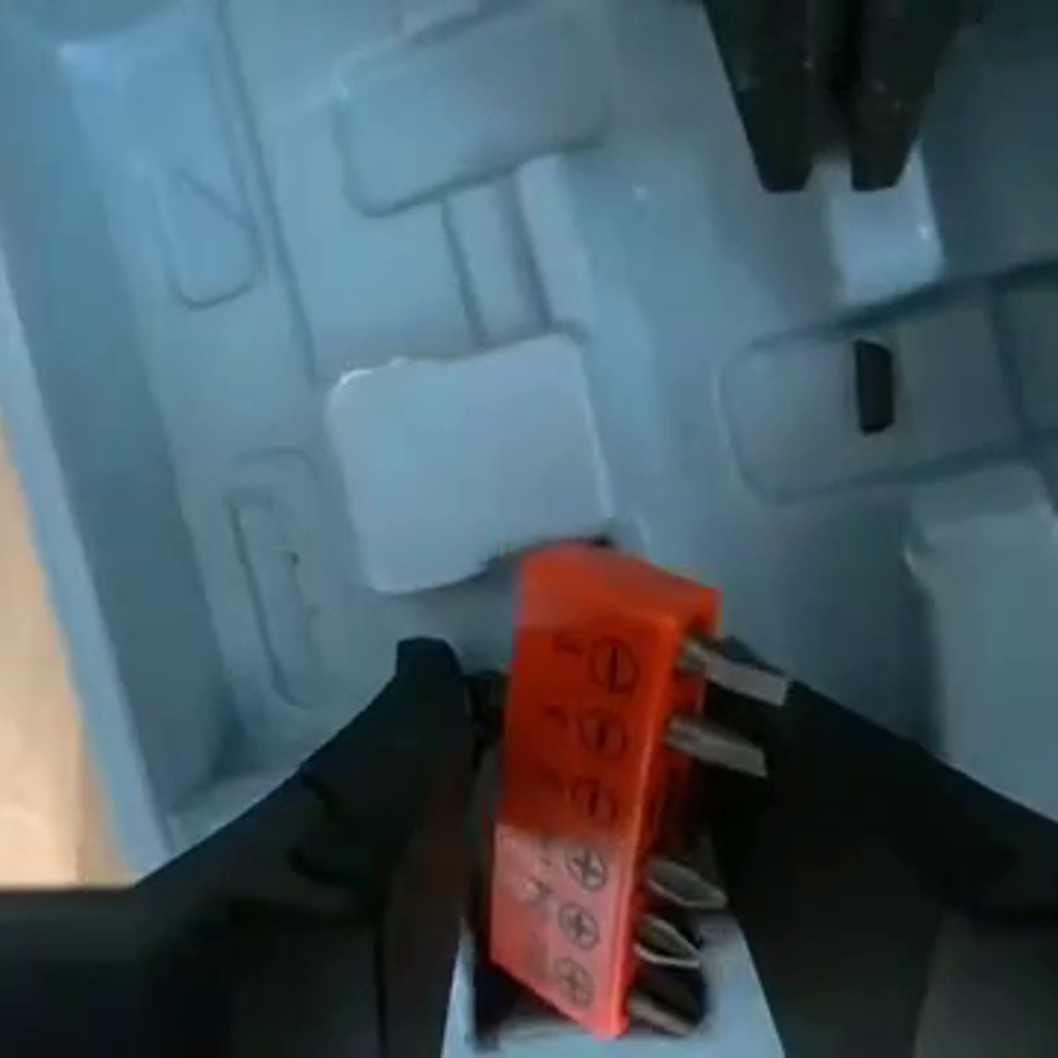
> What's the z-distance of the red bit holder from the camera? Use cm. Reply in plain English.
8.9 centimetres from the camera.
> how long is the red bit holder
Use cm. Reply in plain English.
It measures roughly 4.6 centimetres.
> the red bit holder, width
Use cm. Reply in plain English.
Something like 1.7 centimetres.
